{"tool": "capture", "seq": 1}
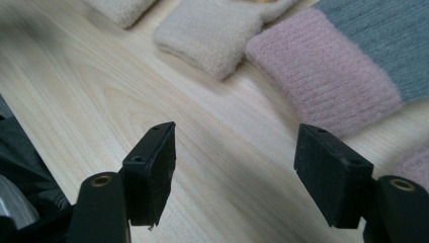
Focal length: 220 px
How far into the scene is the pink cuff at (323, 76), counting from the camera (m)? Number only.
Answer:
0.12
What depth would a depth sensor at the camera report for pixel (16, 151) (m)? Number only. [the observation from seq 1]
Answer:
0.32
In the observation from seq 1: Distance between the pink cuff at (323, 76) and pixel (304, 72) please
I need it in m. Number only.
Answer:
0.01
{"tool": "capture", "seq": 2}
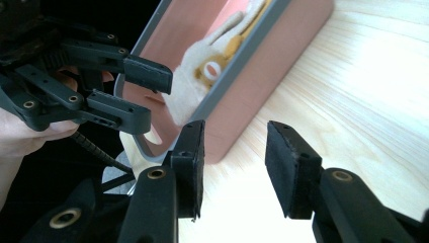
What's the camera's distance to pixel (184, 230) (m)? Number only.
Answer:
0.29
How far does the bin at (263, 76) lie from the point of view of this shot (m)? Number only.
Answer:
0.23
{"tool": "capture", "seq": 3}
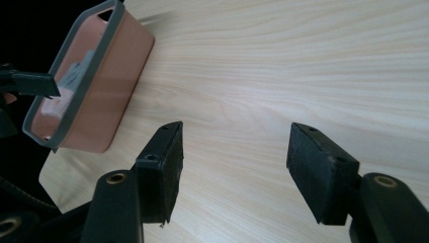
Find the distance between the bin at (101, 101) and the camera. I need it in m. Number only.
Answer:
0.36
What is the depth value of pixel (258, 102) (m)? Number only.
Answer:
0.24
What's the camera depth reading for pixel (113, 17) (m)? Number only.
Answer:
0.35
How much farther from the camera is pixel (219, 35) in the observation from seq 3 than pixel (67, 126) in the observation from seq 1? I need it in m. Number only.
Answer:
0.15
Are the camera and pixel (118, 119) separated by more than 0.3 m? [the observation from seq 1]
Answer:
no
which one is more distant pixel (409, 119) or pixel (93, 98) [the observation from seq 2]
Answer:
pixel (409, 119)
